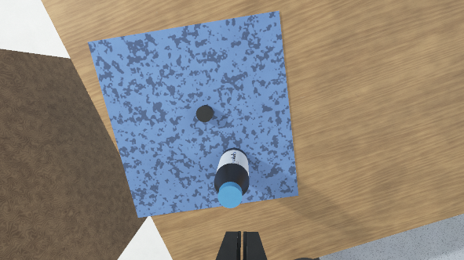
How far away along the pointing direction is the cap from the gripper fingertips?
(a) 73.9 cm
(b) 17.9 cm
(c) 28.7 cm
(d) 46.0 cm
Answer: (c) 28.7 cm
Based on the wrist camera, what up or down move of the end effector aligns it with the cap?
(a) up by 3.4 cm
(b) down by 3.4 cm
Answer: (a) up by 3.4 cm
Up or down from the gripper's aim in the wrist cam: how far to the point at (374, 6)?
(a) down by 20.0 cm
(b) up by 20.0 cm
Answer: (b) up by 20.0 cm
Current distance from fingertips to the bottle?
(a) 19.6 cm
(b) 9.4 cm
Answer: (a) 19.6 cm
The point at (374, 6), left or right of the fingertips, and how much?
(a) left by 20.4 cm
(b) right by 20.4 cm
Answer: (b) right by 20.4 cm
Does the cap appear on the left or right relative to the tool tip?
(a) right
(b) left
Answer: (b) left
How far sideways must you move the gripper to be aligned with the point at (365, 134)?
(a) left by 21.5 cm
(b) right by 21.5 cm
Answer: (b) right by 21.5 cm
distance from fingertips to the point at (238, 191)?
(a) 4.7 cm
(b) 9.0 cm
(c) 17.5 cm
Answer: (c) 17.5 cm
